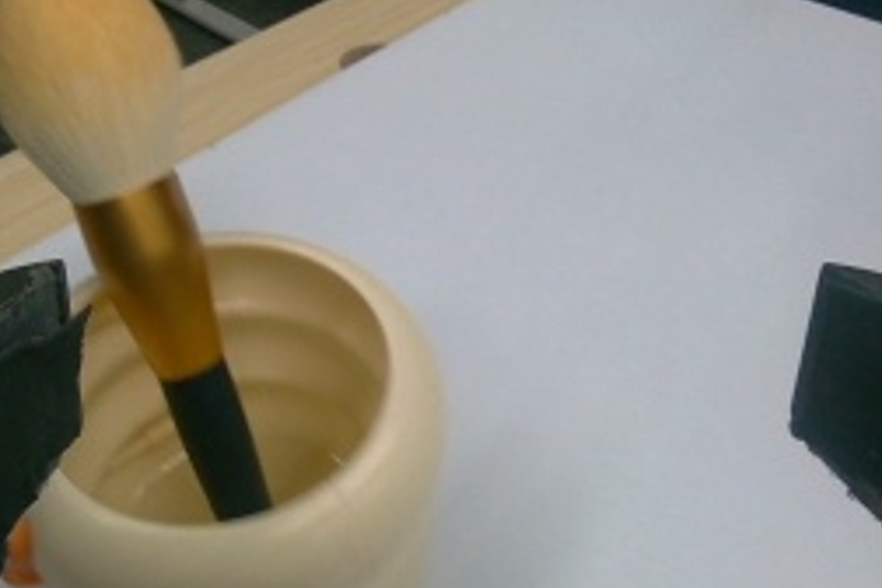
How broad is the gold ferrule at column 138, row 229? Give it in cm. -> 2.2 cm
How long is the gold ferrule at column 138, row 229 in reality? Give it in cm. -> 4.4 cm
